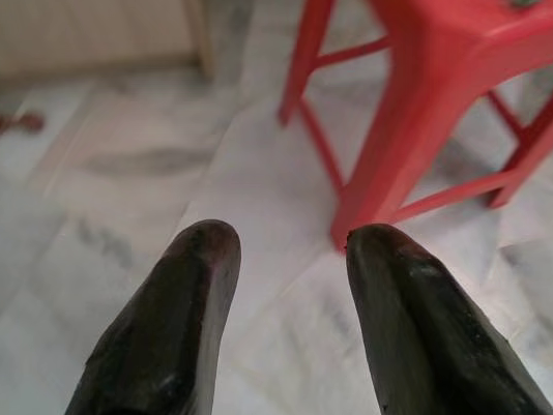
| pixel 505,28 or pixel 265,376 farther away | pixel 265,376 |
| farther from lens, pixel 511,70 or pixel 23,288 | pixel 23,288 |
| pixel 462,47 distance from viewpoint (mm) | 341 |
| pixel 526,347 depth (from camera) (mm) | 679 |
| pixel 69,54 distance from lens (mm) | 772 |
